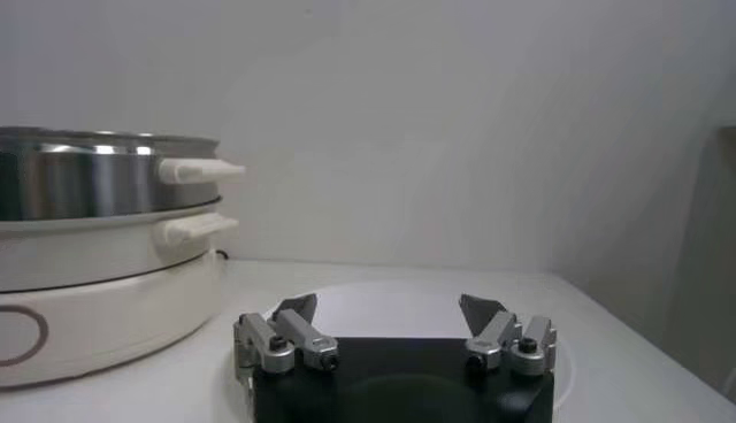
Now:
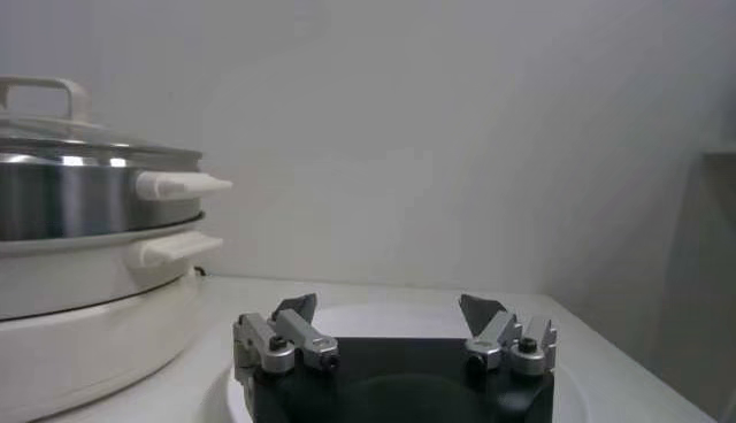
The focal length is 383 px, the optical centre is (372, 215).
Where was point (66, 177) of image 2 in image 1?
[99, 164]
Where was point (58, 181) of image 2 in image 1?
[92, 167]
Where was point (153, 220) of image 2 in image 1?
[175, 201]
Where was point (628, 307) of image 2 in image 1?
[638, 286]
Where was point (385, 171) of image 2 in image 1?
[394, 156]
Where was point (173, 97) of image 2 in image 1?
[192, 89]
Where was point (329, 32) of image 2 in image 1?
[338, 21]
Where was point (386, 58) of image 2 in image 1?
[394, 44]
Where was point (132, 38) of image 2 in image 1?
[153, 34]
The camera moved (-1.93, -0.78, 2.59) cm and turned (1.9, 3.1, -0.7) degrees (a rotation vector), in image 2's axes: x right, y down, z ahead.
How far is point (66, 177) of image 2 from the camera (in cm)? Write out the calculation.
Match in image 1: (99, 164)
Lens distortion: small
With the camera's turn undone = (99, 164) rotated by (-1.9, -3.1, 0.7) degrees = (68, 171)
Disparity in y = 171 − 177 = -6 px, too small to triangulate
Depth by eye ≈ 27.7 cm
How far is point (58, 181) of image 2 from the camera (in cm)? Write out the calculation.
Match in image 1: (92, 167)
Lens distortion: small
With the camera's turn undone = (92, 167) rotated by (-1.9, -3.1, 0.7) degrees = (61, 174)
Disparity in y = 174 − 181 = -7 px, too small to triangulate
Depth by eye ≈ 27.4 cm
